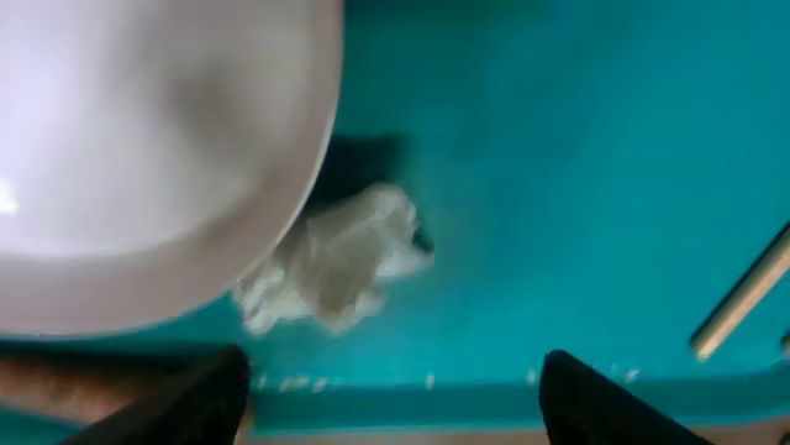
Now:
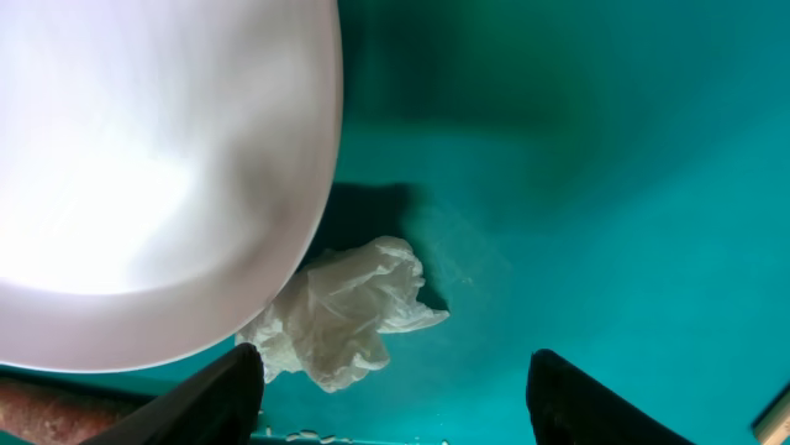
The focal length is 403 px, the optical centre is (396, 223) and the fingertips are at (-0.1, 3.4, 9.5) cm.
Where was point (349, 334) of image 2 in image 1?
[351, 276]
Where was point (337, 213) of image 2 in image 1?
[331, 163]
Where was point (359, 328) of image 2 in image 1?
[360, 270]
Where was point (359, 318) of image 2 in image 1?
[359, 261]
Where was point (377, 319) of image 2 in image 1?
[375, 261]
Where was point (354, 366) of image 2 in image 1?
[358, 305]
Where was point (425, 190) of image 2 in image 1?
[414, 142]
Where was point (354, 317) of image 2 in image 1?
[355, 260]
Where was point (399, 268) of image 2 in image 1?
[395, 213]
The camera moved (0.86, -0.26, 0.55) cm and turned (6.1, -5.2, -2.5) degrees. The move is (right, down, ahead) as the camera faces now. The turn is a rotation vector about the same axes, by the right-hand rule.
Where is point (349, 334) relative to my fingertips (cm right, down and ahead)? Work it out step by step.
In image 1: (351, 276)
Lens distortion: small
With the camera's turn undone = (351, 276) rotated by (-6.1, 5.2, 2.5) degrees = (384, 319)
Shift in x = 384 − 349 = 35 px
Pixels from centre = 384 − 396 = -12 px
Depth = (focal length × move right − pixels from centre × move ahead) / shift = (403 × 0.86 − (-12) × 0.55) / 35 = (346.58 − (-6.6)) / 35 = 353.18 / 35 = 10.1 cm
Right of the camera = (x − centre x) × depth / focal length = (349 − 396) × 10.1 / 403 = -1.2 cm
Down from the camera = (y − centre y) × depth / focal length = (334 − 223) × 10.1 / 403 = 2.8 cm
Offset = (right, down, depth) − fingertips = (-1.2, 2.8, 10.1) − (-0.1, 3.4, 9.5) = (-1.1, -0.6, 0.6) cm
Is that point where the fingertips would close? maybe
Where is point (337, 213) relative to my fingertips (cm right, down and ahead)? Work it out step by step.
In image 1: (331, 163)
Lens distortion: small
With the camera's turn undone = (331, 163) rotated by (-6.1, 5.2, 2.5) degrees = (370, 205)
Shift in x = 370 − 337 = 33 px
Pixels from centre = 370 − 396 = -26 px
Depth = (focal length × move right − pixels from centre × move ahead) / shift = (403 × 0.86 − (-26) × 0.55) / 33 = (346.58 − (-14.3)) / 33 = 360.88 / 33 = 10.9 cm
Right of the camera = (x − centre x) × depth / focal length = (337 − 396) × 10.9 / 403 = -1.6 cm
Down from the camera = (y − centre y) × depth / focal length = (213 − 223) × 10.9 / 403 = -0.3 cm
Offset = (right, down, depth) − fingertips = (-1.6, -0.3, 10.9) − (-0.1, 3.4, 9.5) = (-1.5, -3.7, 1.4) cm
Is that point where the fingertips would close? no
